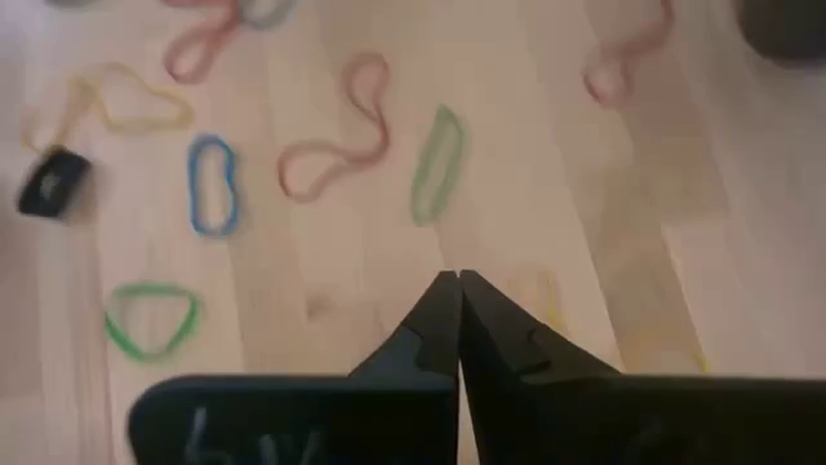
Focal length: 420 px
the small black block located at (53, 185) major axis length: 5.0 cm
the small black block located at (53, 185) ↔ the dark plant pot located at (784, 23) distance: 48.8 cm
